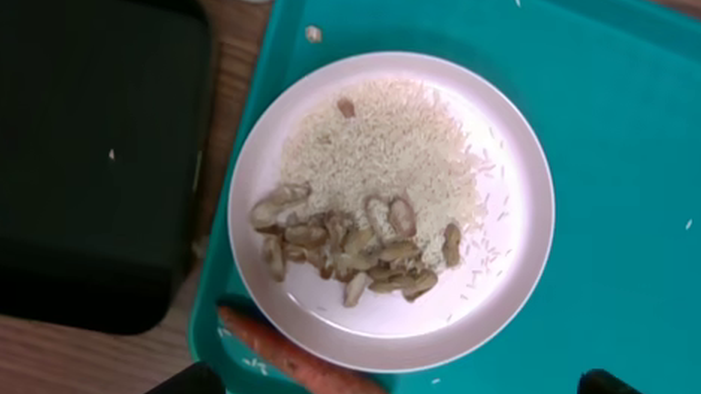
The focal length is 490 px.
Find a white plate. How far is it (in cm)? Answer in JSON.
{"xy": [381, 336], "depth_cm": 30.9}
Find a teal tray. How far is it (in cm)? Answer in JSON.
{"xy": [694, 127], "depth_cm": 30.1}
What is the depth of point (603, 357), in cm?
32.7
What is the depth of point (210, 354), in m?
0.301
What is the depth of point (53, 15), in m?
0.262
